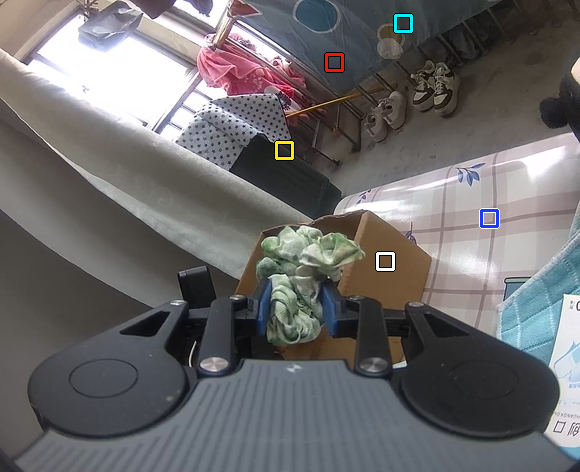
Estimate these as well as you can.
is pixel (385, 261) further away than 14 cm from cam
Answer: Yes.
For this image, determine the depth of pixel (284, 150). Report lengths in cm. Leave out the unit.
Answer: 117.8
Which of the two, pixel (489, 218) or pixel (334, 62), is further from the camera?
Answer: pixel (334, 62)
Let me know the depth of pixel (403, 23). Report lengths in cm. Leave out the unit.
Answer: 86.2
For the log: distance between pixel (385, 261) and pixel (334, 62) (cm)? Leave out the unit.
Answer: 131.9
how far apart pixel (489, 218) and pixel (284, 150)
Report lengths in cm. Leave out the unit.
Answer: 102.7
